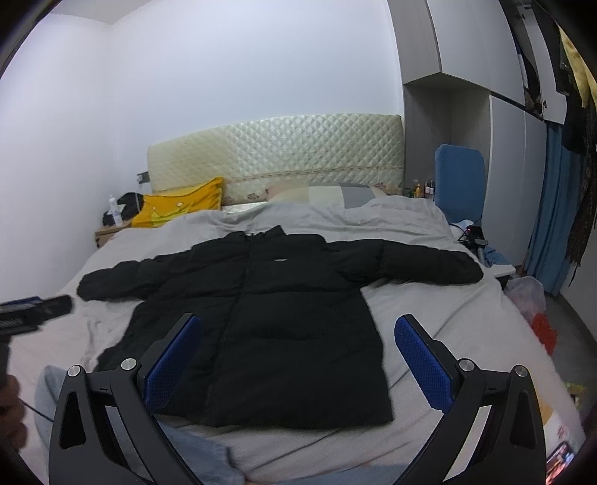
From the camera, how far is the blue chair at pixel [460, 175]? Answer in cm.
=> ~88.9 cm
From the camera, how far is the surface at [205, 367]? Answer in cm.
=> ~30.7 cm
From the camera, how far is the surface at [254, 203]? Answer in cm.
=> ~137.3 cm
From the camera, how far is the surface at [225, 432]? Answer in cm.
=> ~25.1 cm
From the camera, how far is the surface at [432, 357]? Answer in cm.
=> ~7.3 cm
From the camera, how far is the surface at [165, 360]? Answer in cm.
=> ~7.1 cm
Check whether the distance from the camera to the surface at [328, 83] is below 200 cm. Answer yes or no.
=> yes
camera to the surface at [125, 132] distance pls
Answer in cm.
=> ~123.7 cm
